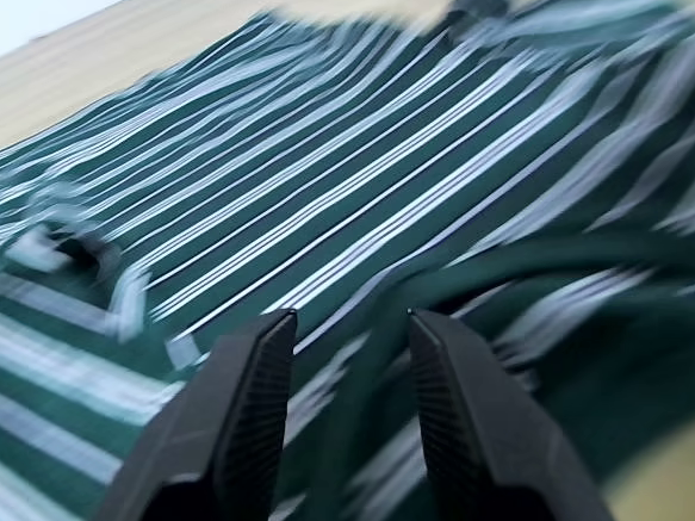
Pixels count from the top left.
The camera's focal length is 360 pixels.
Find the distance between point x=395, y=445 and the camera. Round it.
10 centimetres.
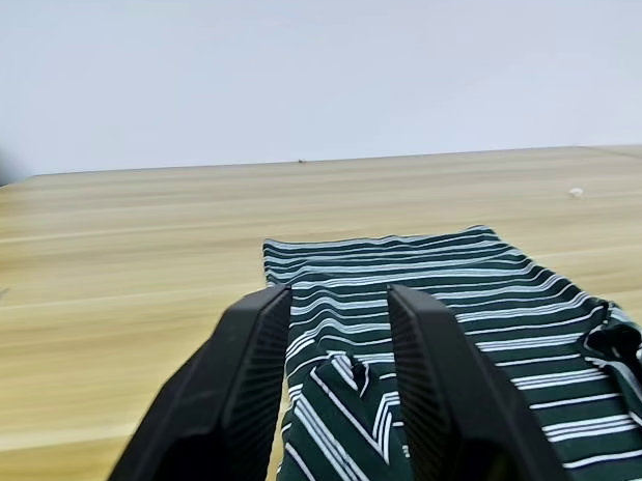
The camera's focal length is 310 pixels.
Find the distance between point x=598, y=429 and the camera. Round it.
17 centimetres.
